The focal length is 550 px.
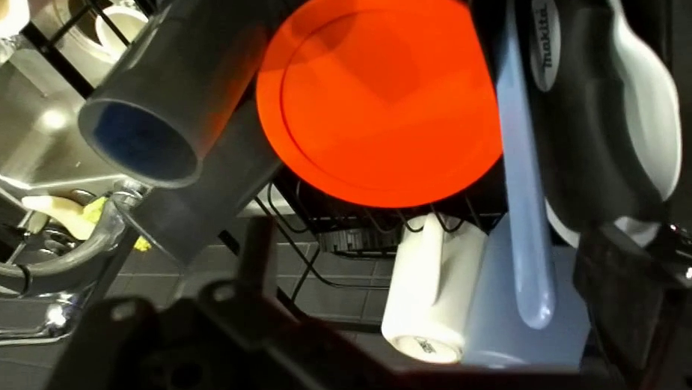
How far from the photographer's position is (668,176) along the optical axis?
0.178 m

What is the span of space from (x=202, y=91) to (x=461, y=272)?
0.259 m

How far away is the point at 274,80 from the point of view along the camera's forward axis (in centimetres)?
34.7

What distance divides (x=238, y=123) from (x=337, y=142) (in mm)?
78

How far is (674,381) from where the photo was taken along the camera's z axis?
86mm

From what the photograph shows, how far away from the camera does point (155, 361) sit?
10.6 cm

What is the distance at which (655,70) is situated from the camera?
0.601ft

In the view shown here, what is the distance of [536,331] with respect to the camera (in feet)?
1.232

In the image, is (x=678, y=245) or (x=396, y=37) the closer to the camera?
(x=678, y=245)

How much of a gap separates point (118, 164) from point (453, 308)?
267 mm

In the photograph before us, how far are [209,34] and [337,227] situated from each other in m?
0.235

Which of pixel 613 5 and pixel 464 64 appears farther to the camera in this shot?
pixel 464 64

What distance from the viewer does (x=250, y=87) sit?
384 millimetres

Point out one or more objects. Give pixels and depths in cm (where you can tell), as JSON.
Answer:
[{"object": "blue container", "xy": [493, 320], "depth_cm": 39.3}, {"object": "white mug", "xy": [424, 290], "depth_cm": 43.8}, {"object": "light-blue utensil handle", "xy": [525, 231]}, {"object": "black utensil", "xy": [578, 103], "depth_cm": 19.0}, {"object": "orange round dish", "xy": [381, 96], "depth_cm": 34.7}, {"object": "dark tumbler", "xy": [155, 88], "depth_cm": 25.4}]

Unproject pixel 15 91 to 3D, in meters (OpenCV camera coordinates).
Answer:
(-0.501, -0.157, 0.812)

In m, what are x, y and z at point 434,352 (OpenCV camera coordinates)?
(0.071, 0.126, 0.447)

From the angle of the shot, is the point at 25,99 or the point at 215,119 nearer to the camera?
the point at 215,119

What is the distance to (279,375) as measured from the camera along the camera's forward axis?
0.089 metres
